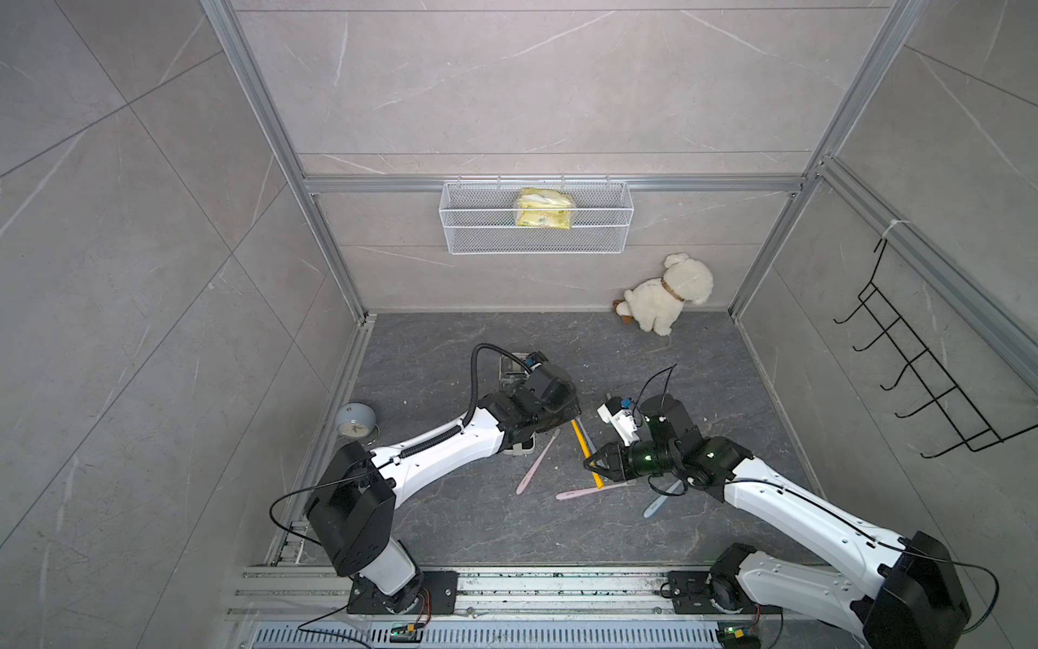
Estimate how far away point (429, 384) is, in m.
1.070
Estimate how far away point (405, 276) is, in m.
1.166
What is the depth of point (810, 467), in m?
0.969
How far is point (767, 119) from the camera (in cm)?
84.8
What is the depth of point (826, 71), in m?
0.782
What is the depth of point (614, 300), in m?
1.231
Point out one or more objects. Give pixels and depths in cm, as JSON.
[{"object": "cream toothbrush holder organizer", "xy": [516, 371], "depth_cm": 108.0}, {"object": "white wire mesh basket", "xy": [601, 220], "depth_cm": 90.7}, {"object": "yellow wipes packet", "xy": [547, 207], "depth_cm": 89.2}, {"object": "white plush dog toy", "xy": [655, 304], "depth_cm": 111.5}, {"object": "black wire hook rack", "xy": [948, 402], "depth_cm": 65.3}]
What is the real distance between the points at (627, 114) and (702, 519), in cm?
87.5
